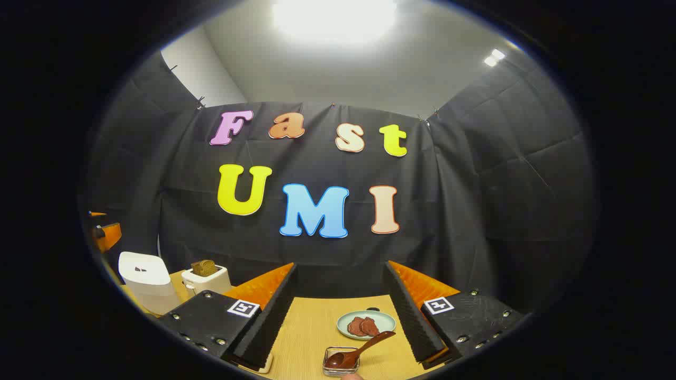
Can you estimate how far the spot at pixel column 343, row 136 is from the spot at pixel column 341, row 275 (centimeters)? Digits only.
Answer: 101.9
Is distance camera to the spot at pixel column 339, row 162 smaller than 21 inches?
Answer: No
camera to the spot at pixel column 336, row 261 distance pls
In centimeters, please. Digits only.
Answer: 86.3
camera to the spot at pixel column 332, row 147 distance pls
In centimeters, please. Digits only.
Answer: 110.4
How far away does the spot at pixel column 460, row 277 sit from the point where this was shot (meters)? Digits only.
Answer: 0.586
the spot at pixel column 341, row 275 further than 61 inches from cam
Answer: No
